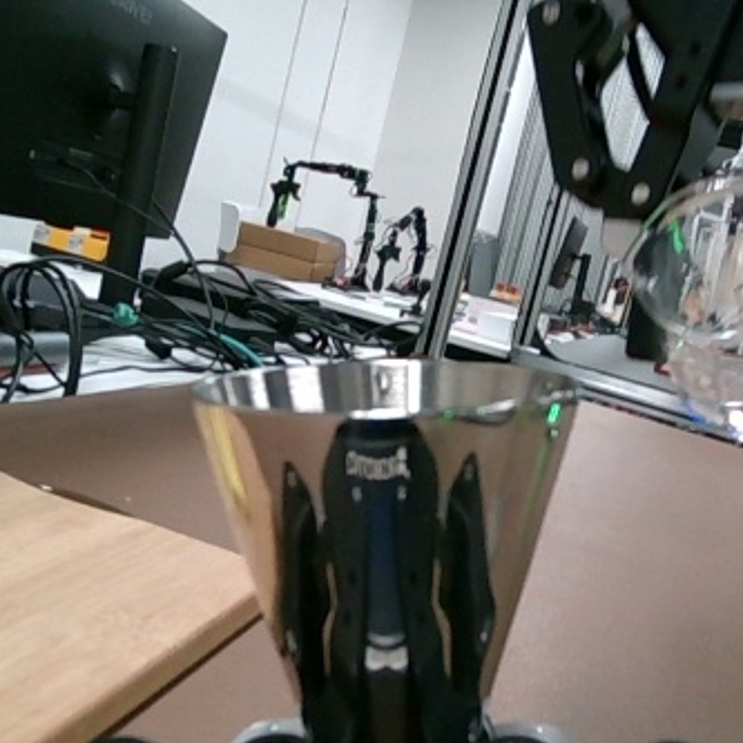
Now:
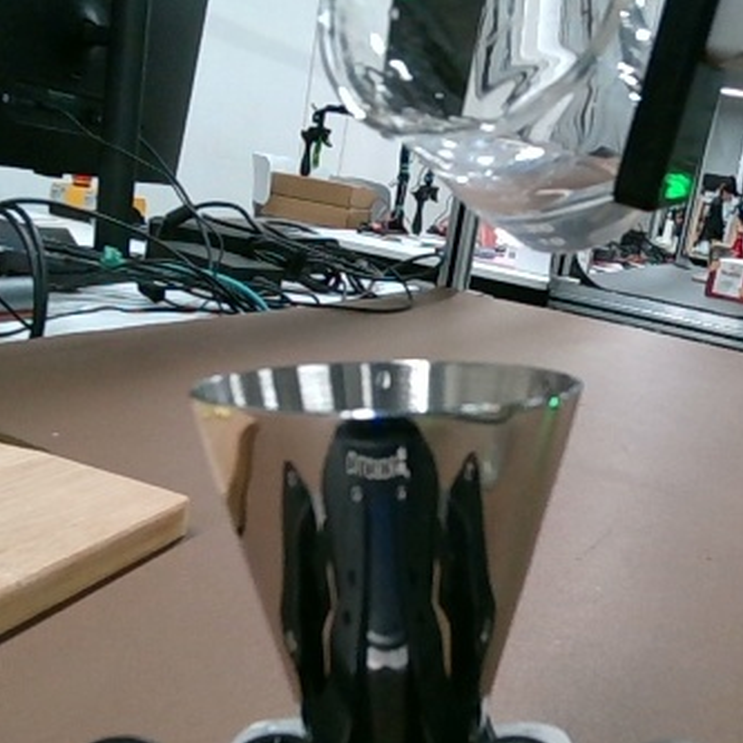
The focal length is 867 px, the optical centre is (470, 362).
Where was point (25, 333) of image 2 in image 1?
[60, 390]
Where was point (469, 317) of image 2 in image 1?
hidden
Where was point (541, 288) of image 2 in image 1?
[503, 357]
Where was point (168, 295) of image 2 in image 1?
[174, 353]
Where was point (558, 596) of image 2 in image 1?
[596, 671]
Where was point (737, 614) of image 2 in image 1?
[742, 692]
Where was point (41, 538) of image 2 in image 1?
[176, 605]
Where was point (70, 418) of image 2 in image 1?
[134, 482]
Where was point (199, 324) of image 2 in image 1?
hidden
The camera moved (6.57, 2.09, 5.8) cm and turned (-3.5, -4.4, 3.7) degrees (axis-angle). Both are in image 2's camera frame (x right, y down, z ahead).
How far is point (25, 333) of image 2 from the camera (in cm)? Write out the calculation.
Same point in image 1: (60, 390)
Lens distortion: small
Corrected for the turn = (60, 390) rotated by (3.5, 4.4, -3.7) degrees = (140, 360)
Shift in x = 140 - 25 = 115 px
Pixels from centre = 140 - 470 = -330 px
Depth = (focal length × move right - pixels from centre × move ahead) / shift = (867 × 6.57 - (-330) × 5.8) / 115 = (5696.19 - (-1914)) / 115 = 7610.19 / 115 = 66.2 cm
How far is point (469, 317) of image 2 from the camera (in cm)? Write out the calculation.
Same point in image 1: hidden, so can't triangulate
Depth ≈ 115.7 cm
